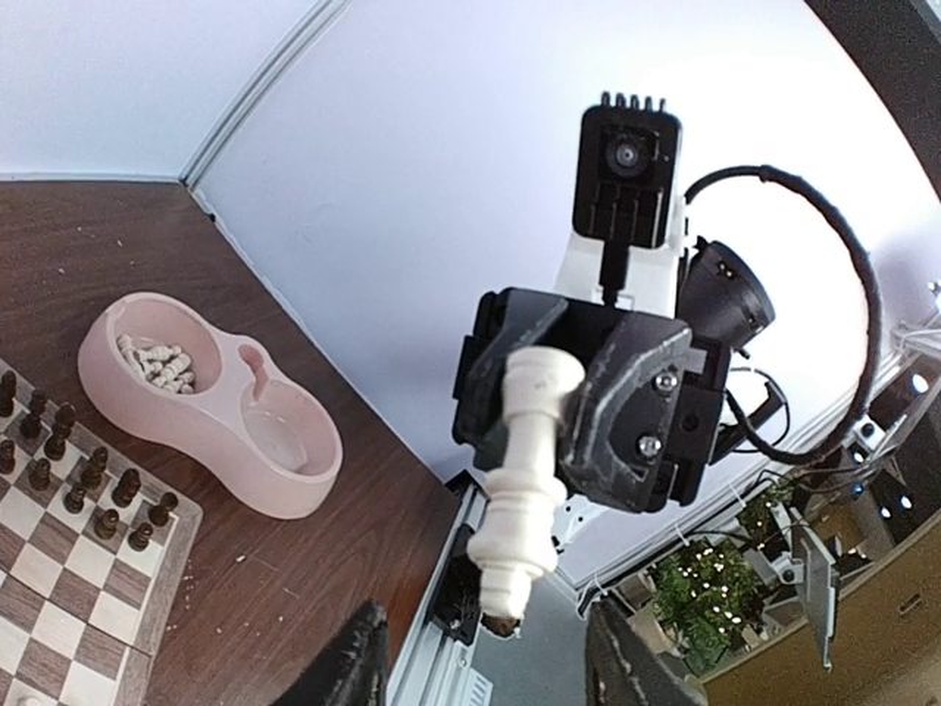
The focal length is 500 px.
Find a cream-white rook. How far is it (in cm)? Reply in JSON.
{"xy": [510, 547], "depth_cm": 8.2}
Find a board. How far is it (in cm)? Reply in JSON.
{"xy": [86, 602], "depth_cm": 22.6}
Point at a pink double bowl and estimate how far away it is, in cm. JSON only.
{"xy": [256, 449], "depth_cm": 42.3}
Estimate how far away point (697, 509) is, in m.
0.759
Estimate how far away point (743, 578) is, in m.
0.767
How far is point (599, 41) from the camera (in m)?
0.604
